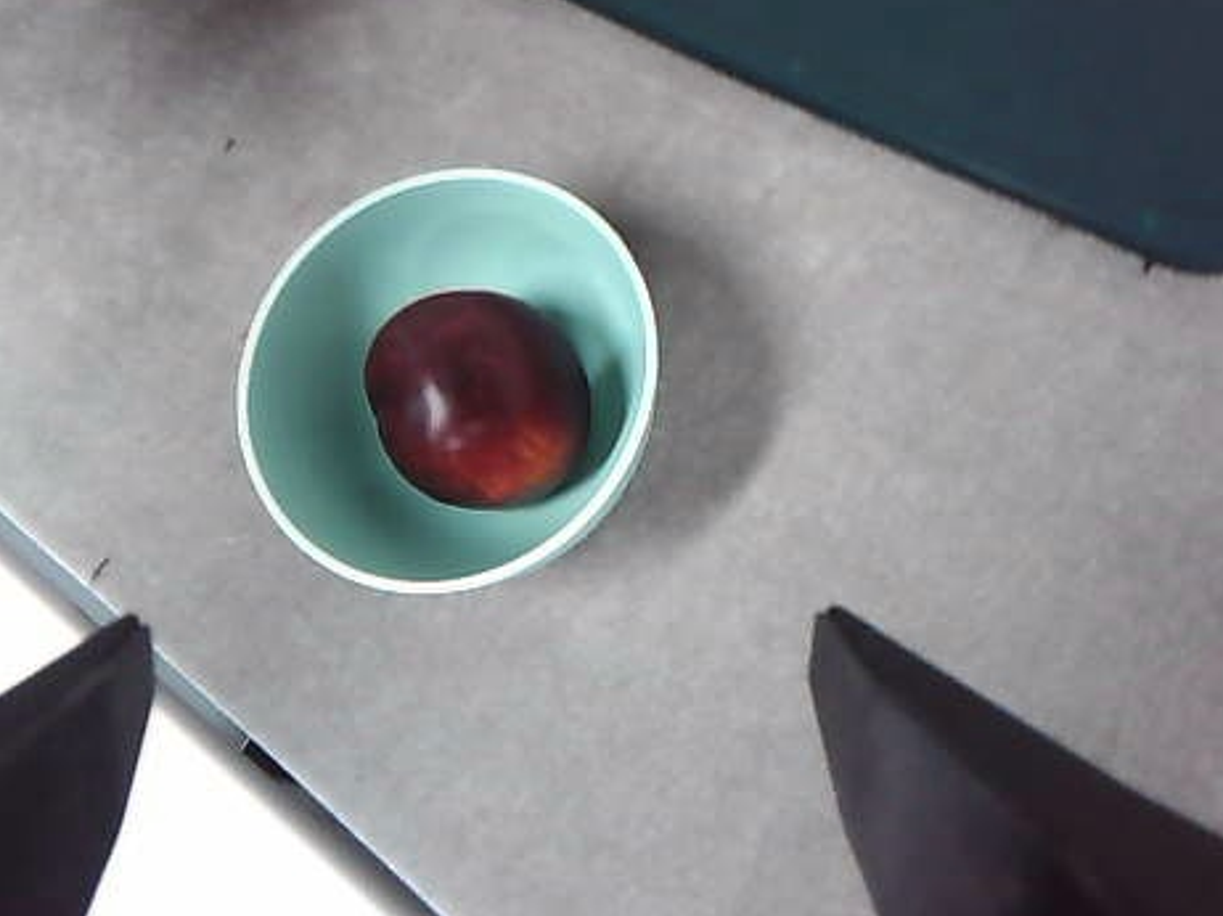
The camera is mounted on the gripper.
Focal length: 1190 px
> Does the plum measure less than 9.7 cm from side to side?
Yes.
